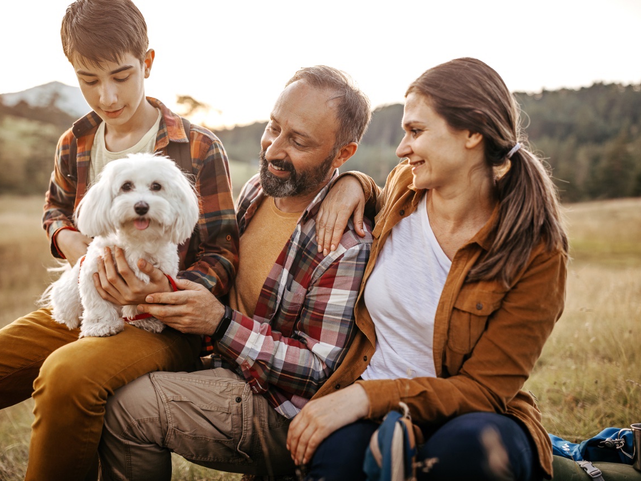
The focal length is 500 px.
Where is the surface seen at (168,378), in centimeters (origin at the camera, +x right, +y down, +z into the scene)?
(-71, 65, 235)

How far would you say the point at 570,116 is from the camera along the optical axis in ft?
64.6

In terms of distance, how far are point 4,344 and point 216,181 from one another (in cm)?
139

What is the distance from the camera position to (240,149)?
22.2 meters

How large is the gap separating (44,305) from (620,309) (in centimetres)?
538

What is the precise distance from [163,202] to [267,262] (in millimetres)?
765

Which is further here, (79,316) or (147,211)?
(79,316)

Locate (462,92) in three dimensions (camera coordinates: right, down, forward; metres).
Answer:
(0.63, -0.66, 2.25)

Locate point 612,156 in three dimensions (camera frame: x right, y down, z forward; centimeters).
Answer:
(1071, -309, 1876)

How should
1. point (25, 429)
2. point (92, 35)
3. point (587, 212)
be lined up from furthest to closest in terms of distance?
point (587, 212) → point (25, 429) → point (92, 35)

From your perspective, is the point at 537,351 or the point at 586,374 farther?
the point at 586,374

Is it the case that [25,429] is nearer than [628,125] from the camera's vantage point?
Yes

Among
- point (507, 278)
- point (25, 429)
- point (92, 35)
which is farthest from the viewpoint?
point (25, 429)

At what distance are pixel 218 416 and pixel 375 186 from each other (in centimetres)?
154

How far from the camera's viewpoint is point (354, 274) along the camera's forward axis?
255 cm

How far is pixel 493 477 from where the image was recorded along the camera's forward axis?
182 cm

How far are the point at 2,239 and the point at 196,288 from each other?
13.0 metres

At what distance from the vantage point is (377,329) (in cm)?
246

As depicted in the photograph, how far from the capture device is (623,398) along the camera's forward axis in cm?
374

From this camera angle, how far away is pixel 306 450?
2015 millimetres

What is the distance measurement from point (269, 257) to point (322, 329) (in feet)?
1.81

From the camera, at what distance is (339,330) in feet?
8.24

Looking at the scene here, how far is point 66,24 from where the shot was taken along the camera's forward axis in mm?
2638
